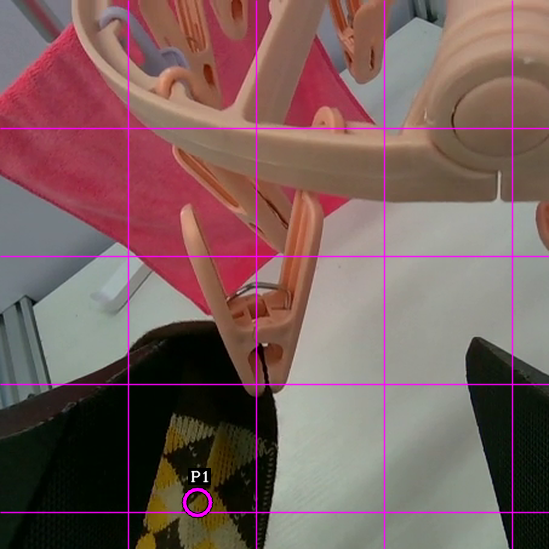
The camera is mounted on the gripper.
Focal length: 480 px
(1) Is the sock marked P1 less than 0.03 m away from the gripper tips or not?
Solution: no
